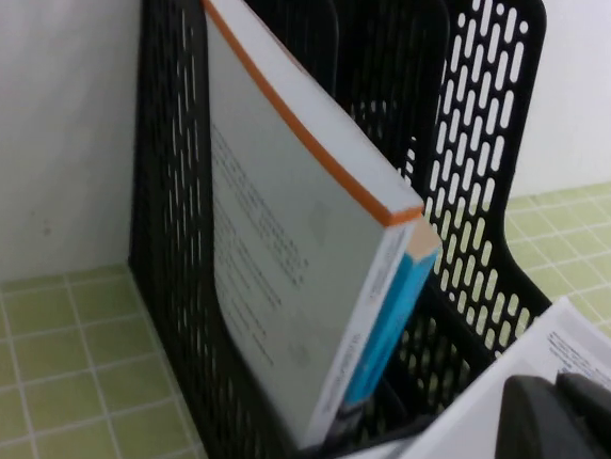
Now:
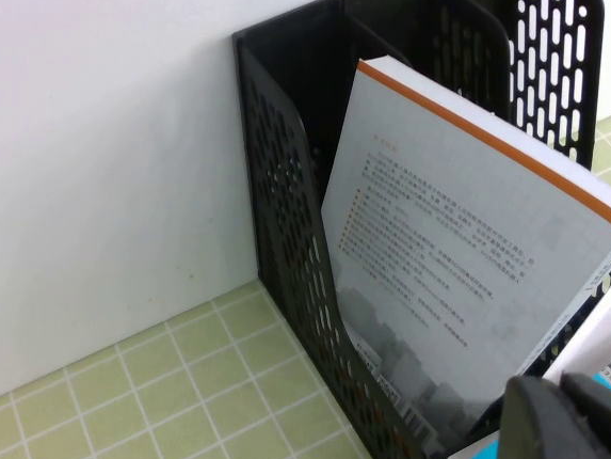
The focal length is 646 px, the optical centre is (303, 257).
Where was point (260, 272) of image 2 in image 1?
[131, 258]
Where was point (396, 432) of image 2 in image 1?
[257, 437]
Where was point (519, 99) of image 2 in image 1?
[444, 121]
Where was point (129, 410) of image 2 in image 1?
out of view
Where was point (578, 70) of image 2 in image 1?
[509, 93]
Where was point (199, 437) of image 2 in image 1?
[6, 425]
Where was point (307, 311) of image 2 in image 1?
[178, 295]
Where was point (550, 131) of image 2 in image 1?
[469, 158]
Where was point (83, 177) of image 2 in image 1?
out of view
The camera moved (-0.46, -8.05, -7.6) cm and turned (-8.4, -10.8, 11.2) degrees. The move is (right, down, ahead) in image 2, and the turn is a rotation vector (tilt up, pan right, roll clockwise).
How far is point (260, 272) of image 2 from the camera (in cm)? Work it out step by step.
Match in image 1: (131, 258)
Lens distortion: small
Without the rotation = (131, 258) rotated by (8.4, 10.8, -11.2) degrees = (250, 185)
Shift in y = 185 - 272 = -87 px
Pixels from centre = 185 - 257 = -72 px
Depth = (focal length * move down - pixels from centre * move ahead) / shift = (646 * (-8.05) - (-72) * (-7.6)) / (-87) = (-5200.3 - 547.2) / (-87) = -5747.5 / (-87) = 66.1 cm
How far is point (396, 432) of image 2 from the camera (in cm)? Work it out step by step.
Match in image 1: (257, 437)
Lens distortion: small
Without the rotation = (257, 437) rotated by (8.4, 10.8, -11.2) degrees = (404, 333)
Shift in y = 333 - 432 = -99 px
Pixels from centre = 333 - 257 = 76 px
Depth = (focal length * move down - pixels from centre * move ahead) / shift = (646 * (-8.05) - 76 * (-7.6)) / (-99) = (-5200.3 - (-577.6)) / (-99) = -4622.7 / (-99) = 46.7 cm
